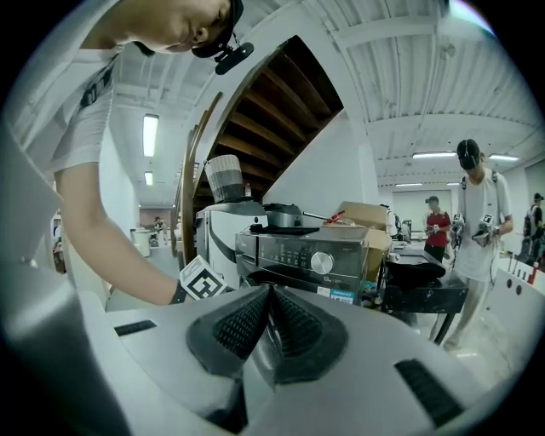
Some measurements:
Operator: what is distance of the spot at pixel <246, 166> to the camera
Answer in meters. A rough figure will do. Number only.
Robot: 1.8
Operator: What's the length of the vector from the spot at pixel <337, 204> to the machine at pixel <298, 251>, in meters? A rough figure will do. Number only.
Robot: 1.6
